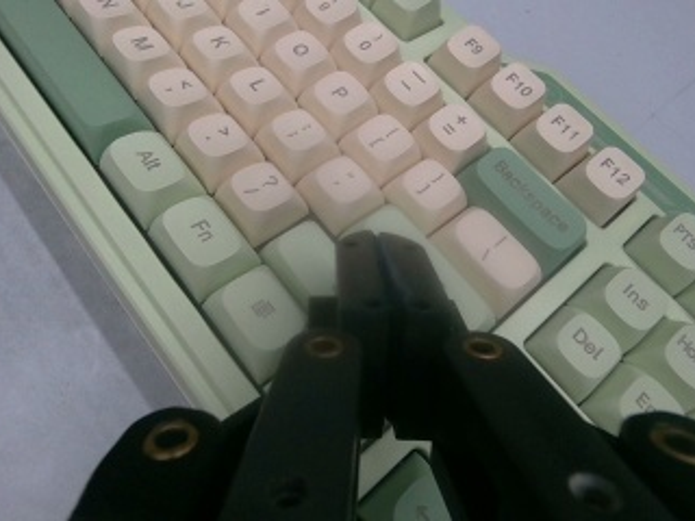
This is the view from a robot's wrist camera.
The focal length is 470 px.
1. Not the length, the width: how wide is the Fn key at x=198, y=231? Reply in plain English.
Best guess: 1.6 centimeters.
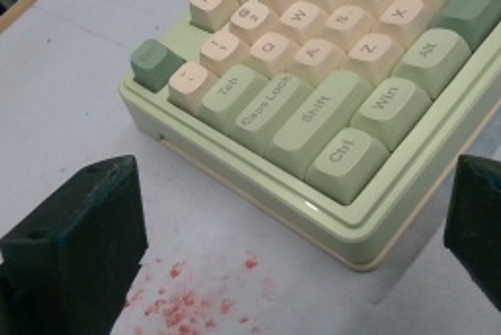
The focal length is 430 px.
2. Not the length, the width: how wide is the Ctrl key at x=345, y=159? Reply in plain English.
Best guess: 1.7 centimeters.
